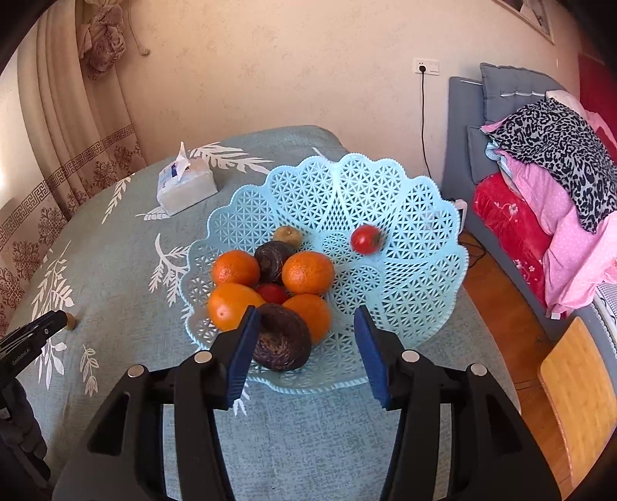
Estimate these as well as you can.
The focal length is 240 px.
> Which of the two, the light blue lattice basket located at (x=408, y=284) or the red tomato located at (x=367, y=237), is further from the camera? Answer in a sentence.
Ranking the light blue lattice basket located at (x=408, y=284) and the red tomato located at (x=367, y=237) by depth, the farther comes out as the red tomato.
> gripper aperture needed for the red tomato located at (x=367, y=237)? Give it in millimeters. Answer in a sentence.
To grasp the red tomato located at (x=367, y=237), the gripper must open about 27 millimeters.
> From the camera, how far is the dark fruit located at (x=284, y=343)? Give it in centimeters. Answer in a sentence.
Measured from the camera, the dark fruit located at (x=284, y=343) is 12.3 centimeters away.
